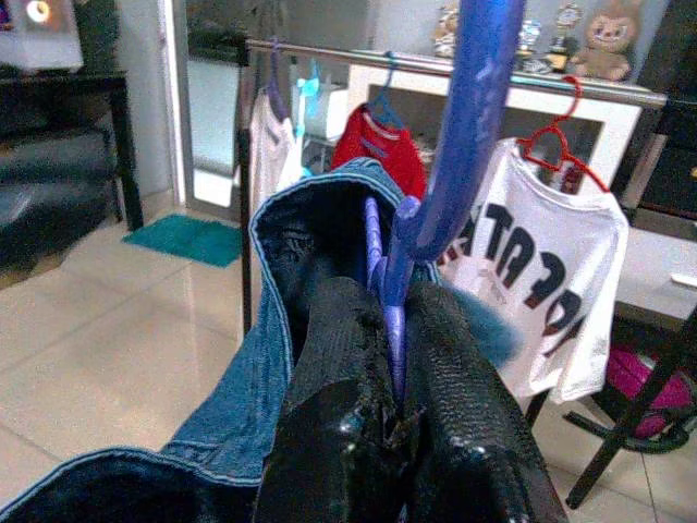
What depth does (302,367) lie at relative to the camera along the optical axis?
6.7 cm

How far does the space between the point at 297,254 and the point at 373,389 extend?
8.8cm

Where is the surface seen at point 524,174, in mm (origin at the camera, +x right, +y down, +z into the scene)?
(273, -122, 673)

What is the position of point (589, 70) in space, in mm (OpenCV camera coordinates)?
(607, -457, 1094)

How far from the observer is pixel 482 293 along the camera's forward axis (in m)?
0.789

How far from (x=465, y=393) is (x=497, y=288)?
74.0cm

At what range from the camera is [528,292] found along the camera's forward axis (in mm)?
693

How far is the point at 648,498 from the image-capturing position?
0.969m

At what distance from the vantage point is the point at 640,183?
0.605 meters

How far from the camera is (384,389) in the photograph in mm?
63

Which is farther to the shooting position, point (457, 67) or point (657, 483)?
point (657, 483)

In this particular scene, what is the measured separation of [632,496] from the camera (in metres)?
0.970

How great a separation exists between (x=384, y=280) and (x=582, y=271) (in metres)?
0.609

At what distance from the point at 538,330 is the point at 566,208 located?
0.191m

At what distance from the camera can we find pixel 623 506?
37.37 inches

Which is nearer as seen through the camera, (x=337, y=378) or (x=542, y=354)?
(x=337, y=378)

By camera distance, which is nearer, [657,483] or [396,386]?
[396,386]

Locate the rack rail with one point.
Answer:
(425, 64)
